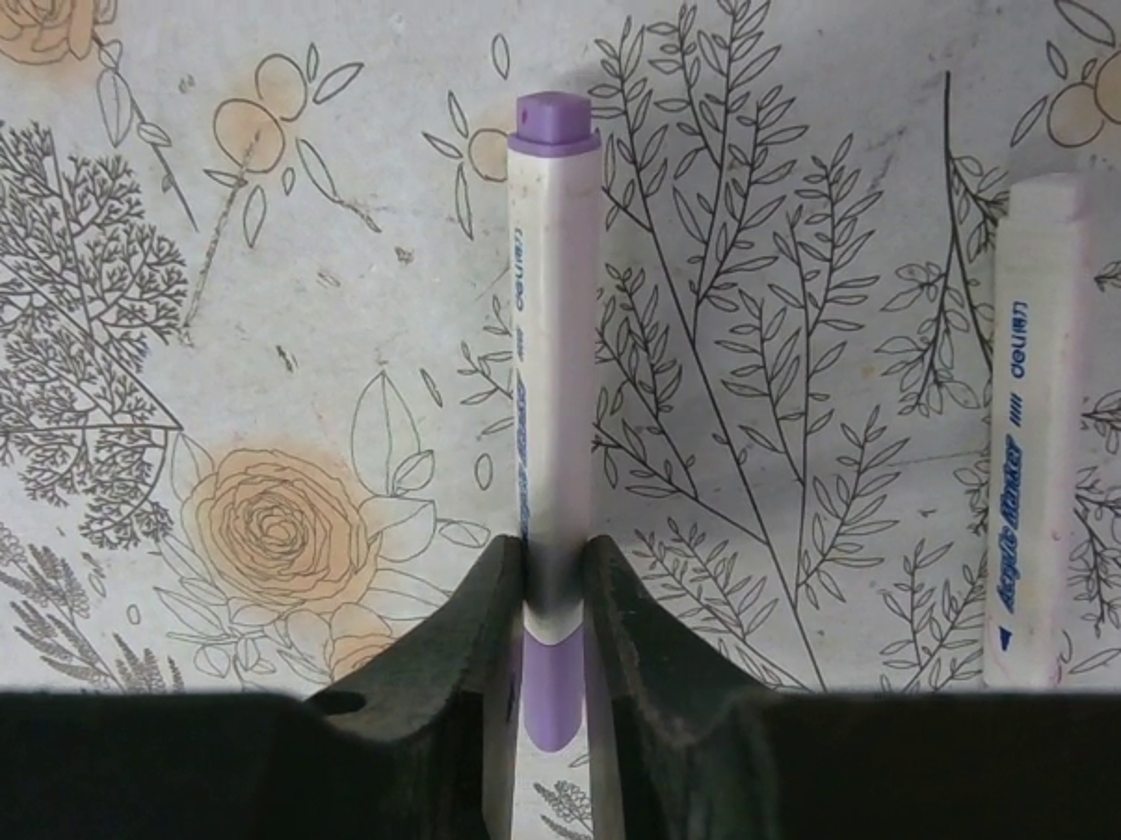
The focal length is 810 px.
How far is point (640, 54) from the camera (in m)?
0.12
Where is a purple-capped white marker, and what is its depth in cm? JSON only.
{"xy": [553, 147], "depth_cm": 10.7}
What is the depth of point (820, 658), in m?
0.16
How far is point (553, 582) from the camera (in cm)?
14.1
